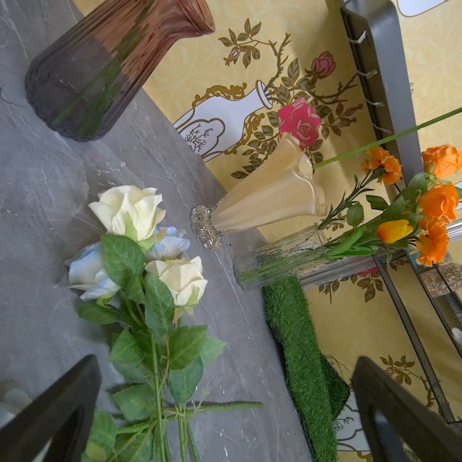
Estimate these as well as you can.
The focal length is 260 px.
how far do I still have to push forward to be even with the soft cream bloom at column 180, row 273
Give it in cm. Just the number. 17.6
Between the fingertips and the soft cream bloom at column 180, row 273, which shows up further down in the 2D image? the fingertips
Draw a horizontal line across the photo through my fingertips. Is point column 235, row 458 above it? no
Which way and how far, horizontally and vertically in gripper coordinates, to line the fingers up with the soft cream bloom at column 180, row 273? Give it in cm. 4.7 to the left / 9.1 down
